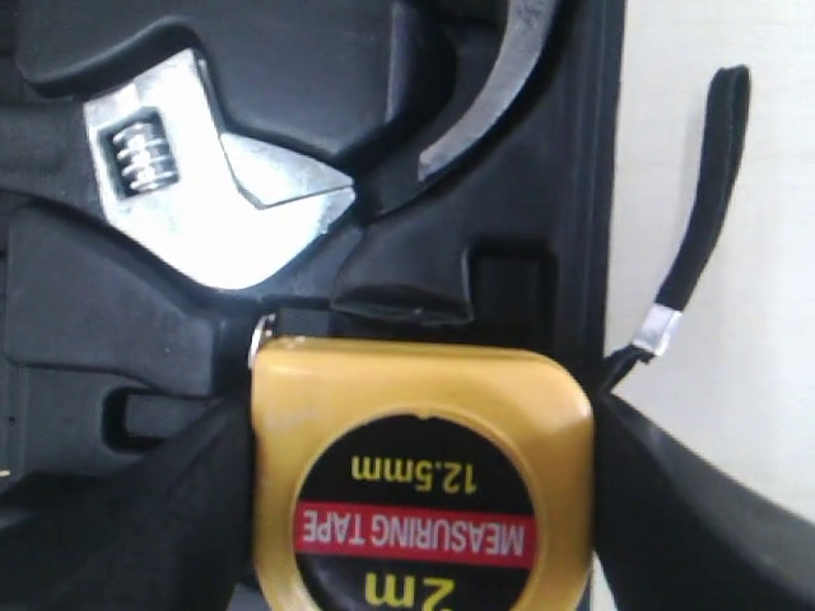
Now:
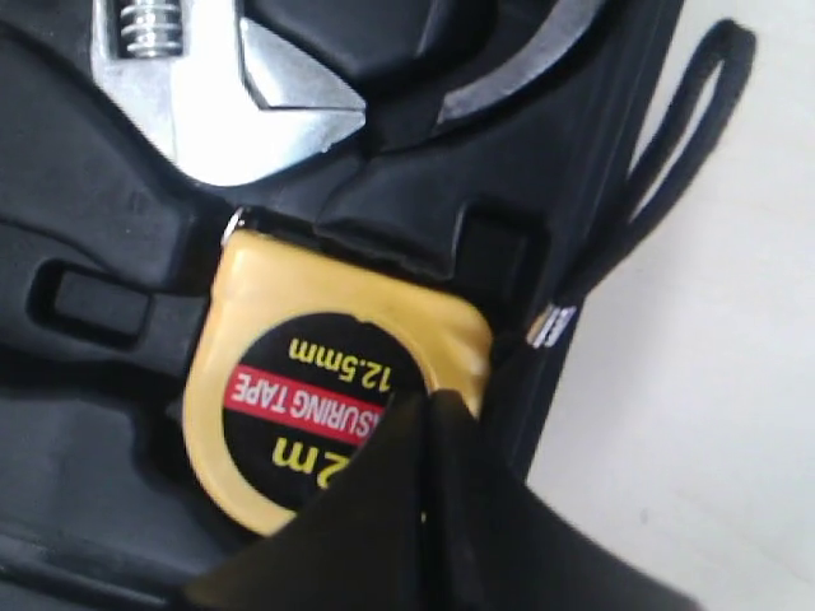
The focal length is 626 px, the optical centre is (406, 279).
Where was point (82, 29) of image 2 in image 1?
[88, 181]
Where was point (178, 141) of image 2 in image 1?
[192, 259]
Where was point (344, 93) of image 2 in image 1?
[330, 175]
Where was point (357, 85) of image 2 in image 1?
[339, 165]
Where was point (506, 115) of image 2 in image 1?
[483, 155]
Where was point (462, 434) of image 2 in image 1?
on the gripper
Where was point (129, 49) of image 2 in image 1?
[132, 187]
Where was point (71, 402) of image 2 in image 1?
hidden
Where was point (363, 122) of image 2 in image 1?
[353, 197]
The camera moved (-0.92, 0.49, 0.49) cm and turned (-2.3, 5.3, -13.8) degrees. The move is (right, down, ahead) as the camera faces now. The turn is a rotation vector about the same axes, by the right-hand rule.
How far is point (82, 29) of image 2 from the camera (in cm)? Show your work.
In image 1: (88, 181)
Lens distortion: small
Without the rotation = (88, 181) rotated by (2.3, -5.3, 13.8) degrees = (47, 64)
Shift in x = 47 - 82 = -35 px
Pixels from centre = 47 - 406 = -359 px
Depth = (focal length · move right - pixels from centre · move ahead) / shift = (626 · (-0.92) - (-359) · 0.49) / (-35) = (-575.92 - (-175.91)) / (-35) = -400.01 / (-35) = 11.4 cm
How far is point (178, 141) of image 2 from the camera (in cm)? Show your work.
In image 1: (192, 259)
Lens distortion: small
Without the rotation = (192, 259) rotated by (2.3, -5.3, 13.8) degrees = (139, 173)
Shift in x = 139 - 178 = -39 px
Pixels from centre = 139 - 406 = -267 px
Depth = (focal length · move right - pixels from centre · move ahead) / shift = (626 · (-0.92) - (-267) · 0.49) / (-39) = (-575.92 - (-130.83)) / (-39) = -445.09 / (-39) = 11.4 cm
